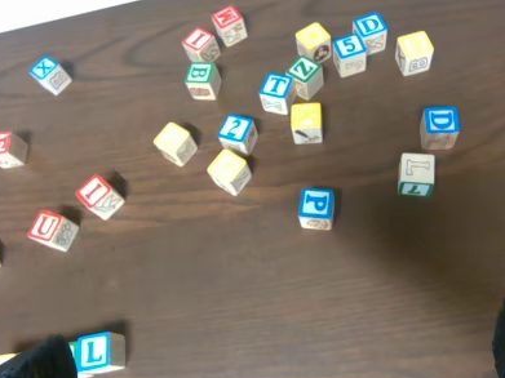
The yellow block at <304, 110> and the yellow cube at <413, 52> sit about 13.3 centimeters from each other.
A gripper closing on the yellow cube at <413, 52> needs an opening of about 3.7 centimeters.
The distance from the camera to the yellow cube at <413, 52> is 43.9 centimeters.
The true width of the green-edged cube at <204, 80> is 4.1 centimeters.
